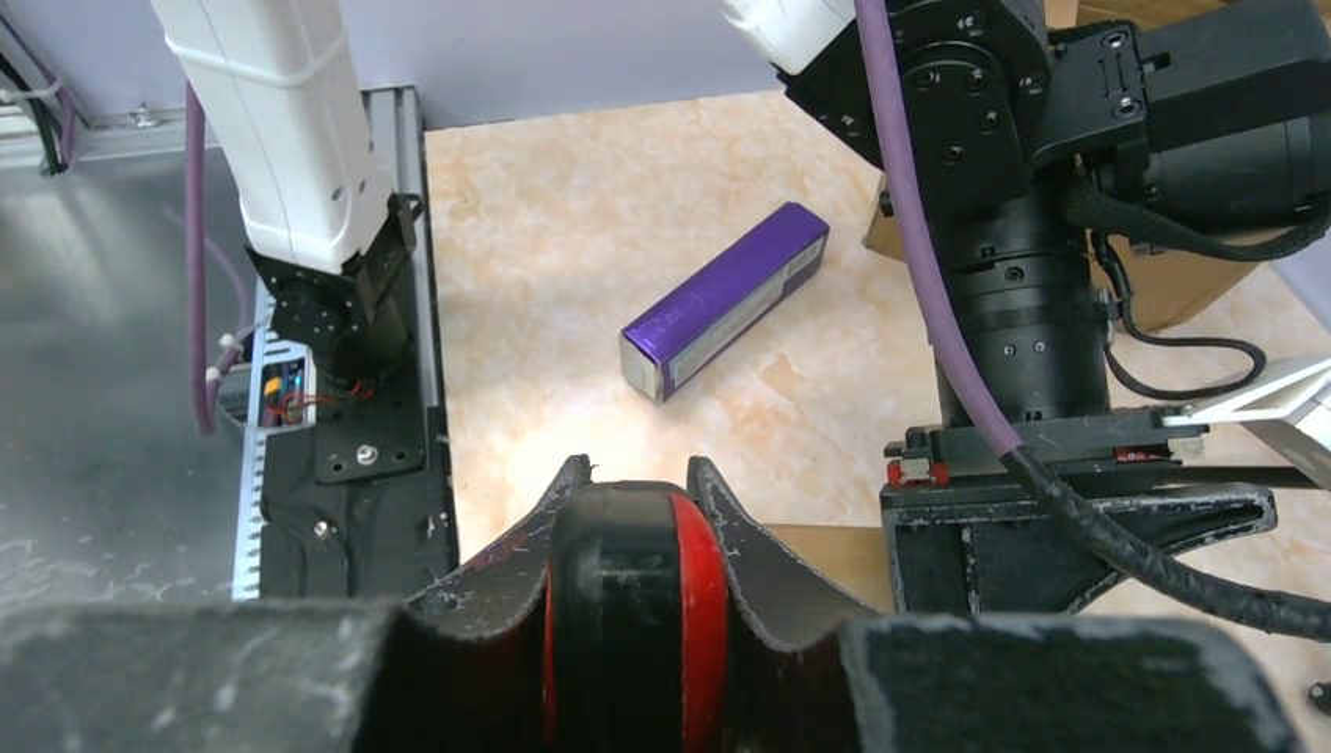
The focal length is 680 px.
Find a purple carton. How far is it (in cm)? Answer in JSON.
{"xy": [672, 341], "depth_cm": 45.6}
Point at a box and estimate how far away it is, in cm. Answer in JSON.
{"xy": [1181, 281], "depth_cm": 47.0}
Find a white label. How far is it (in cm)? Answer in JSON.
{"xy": [765, 297], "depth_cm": 51.1}
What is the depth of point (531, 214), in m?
0.579
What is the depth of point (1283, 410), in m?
0.200
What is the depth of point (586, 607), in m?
0.074
